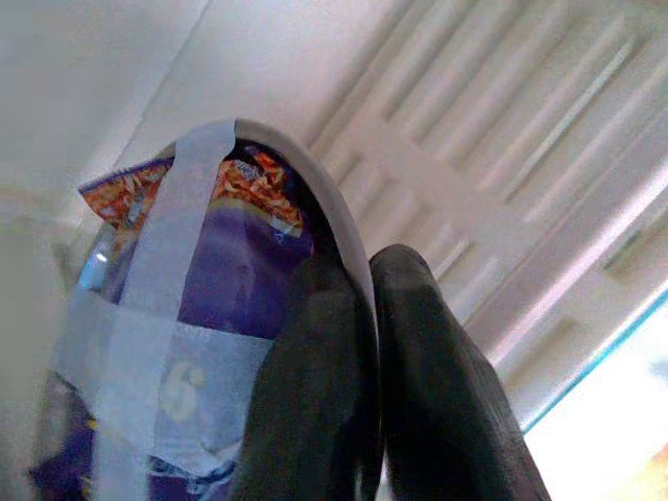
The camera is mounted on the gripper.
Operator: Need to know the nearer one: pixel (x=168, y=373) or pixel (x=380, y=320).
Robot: The nearer one is pixel (x=380, y=320).
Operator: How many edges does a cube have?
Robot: A cube has twelve edges.
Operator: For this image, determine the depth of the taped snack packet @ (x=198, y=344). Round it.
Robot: Approximately 9 centimeters.
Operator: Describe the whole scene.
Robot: Two dark gripper fingers reach in from the bottom of the view, next to a shiny purple packet with pale strips across it and orange-brown food pictured near its top. Behind them are pale surfaces, one with raised ribs or slots. A bright area shows at the lower right.
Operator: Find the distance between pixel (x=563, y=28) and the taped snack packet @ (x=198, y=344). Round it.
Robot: I get 26 centimeters.
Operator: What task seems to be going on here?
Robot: A gripper with dark fingers seems to be picking up or placing a packaged item in a pale container.
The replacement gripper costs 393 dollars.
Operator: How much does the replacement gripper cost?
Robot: 393 dollars
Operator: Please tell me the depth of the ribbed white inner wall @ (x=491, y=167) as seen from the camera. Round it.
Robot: It's roughly 24 centimeters from the lens.
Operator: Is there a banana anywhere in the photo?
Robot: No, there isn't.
